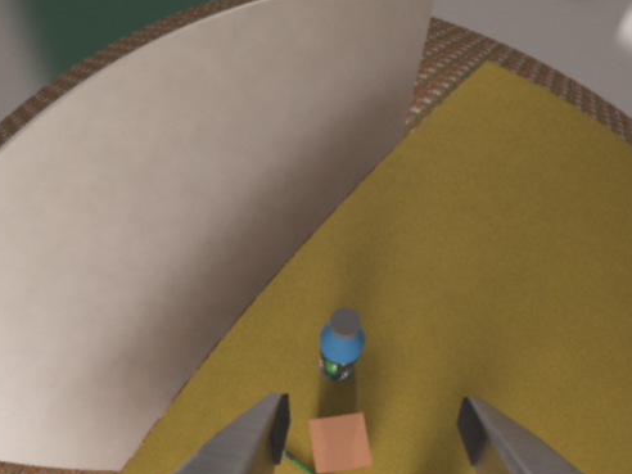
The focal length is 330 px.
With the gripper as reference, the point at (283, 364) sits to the left.
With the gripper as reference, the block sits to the left.
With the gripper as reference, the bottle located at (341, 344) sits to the left.
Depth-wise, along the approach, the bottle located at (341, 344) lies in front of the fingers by 20 cm.
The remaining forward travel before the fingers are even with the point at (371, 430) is 24 cm.
